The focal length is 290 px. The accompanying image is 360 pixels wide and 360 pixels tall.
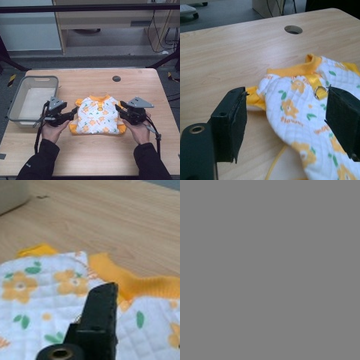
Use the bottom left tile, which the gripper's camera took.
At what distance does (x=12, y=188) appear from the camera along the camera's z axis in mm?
400

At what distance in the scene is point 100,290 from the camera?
0.10 m

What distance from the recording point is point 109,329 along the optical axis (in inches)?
2.94

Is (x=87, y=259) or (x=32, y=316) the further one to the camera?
(x=87, y=259)

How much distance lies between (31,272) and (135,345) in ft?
0.37

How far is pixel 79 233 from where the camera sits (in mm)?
368

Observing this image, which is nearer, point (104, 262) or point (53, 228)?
point (104, 262)

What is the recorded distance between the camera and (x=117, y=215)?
39.8 cm

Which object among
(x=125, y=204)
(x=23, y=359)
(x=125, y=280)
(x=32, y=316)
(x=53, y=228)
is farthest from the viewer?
(x=125, y=204)

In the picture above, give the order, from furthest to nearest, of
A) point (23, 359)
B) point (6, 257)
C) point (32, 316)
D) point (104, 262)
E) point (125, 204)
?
point (125, 204)
point (6, 257)
point (104, 262)
point (32, 316)
point (23, 359)

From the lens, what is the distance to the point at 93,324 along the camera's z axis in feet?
0.25

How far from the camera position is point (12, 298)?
24.6 cm

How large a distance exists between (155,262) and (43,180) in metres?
0.27

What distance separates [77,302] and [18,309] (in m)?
0.05

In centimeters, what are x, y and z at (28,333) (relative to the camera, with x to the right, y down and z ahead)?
(-4.5, 4.8, 22.2)

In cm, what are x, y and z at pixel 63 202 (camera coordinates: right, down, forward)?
(-3.6, -9.7, 43.4)

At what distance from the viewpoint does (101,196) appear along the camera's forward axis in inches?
17.43

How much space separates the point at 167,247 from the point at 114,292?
25.2 centimetres

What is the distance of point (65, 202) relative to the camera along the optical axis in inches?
17.07

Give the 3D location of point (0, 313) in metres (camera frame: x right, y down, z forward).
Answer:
(-0.069, 0.034, 0.236)

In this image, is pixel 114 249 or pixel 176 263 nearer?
pixel 176 263

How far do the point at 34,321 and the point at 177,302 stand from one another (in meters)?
0.12

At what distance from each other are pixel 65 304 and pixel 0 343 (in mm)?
57
